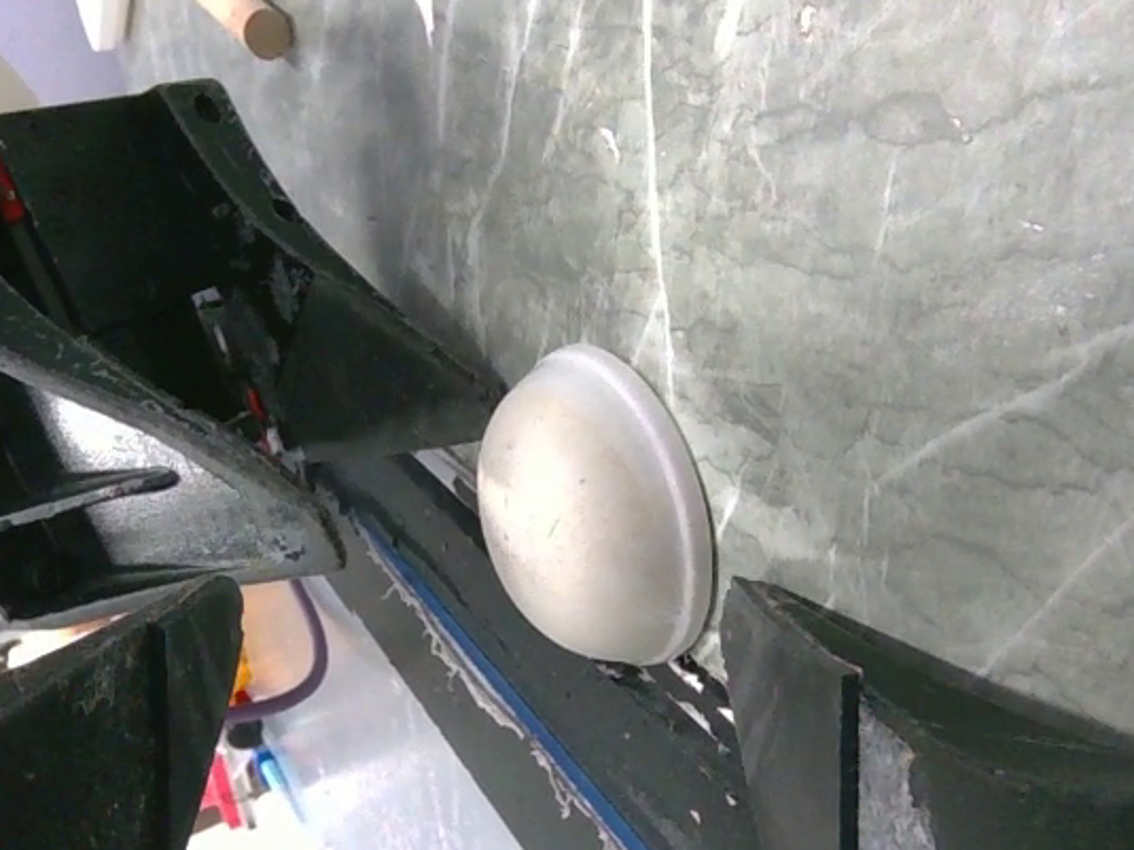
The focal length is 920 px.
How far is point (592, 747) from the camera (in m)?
0.22
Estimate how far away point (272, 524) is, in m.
0.17
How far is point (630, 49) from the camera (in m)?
0.14
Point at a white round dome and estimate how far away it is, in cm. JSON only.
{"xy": [596, 526], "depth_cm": 16.2}
